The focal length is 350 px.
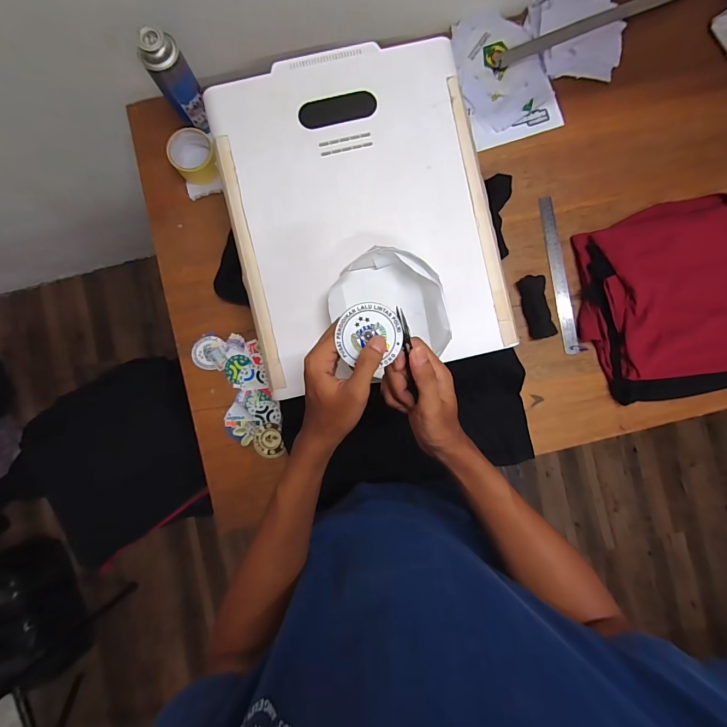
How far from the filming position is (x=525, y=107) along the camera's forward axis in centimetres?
71.9

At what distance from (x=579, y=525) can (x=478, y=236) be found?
149.1 centimetres

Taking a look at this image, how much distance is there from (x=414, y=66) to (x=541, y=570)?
2.327 feet

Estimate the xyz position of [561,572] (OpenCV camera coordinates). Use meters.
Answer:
(0.200, 0.212, 0.353)

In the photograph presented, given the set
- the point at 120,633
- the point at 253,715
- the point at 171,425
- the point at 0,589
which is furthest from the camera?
the point at 120,633

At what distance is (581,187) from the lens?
725 mm

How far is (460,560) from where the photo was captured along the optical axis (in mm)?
376

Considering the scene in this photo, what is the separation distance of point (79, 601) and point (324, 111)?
1869mm

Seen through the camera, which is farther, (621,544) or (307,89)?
(621,544)

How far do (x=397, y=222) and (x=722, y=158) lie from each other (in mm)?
755

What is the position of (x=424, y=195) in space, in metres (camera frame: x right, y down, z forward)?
(0.097, -0.266, 0.550)

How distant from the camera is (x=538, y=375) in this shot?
2.354ft

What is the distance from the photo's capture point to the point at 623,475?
58.92 inches

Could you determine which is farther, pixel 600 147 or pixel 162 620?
pixel 162 620

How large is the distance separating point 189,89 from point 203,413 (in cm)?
59.8

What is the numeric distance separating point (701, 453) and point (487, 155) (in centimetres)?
160.5

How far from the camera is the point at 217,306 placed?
2.349 ft

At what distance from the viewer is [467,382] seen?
27.19 inches

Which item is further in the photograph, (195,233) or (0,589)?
(0,589)

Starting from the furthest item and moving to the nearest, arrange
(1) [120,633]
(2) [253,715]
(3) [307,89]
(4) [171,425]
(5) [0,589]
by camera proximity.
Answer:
(1) [120,633]
(5) [0,589]
(4) [171,425]
(3) [307,89]
(2) [253,715]

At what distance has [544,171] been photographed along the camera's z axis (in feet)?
2.369

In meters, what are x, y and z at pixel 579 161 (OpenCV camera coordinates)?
(0.448, -0.420, 0.724)

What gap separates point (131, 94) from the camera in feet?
4.781
